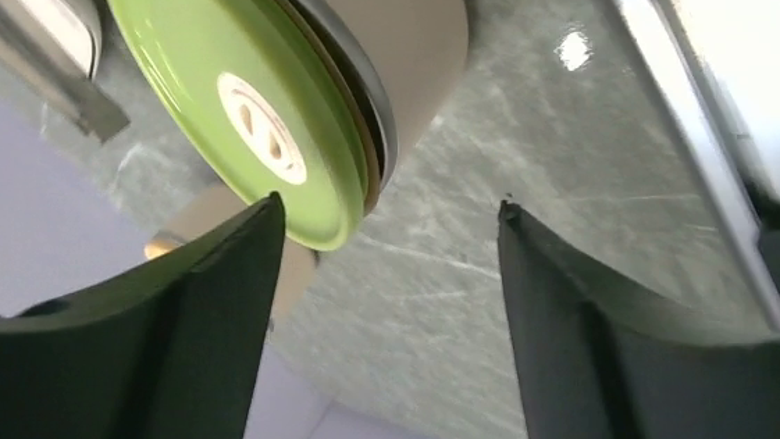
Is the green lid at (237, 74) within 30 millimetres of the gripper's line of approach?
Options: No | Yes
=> No
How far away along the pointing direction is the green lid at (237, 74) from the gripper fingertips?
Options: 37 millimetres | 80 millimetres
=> 37 millimetres
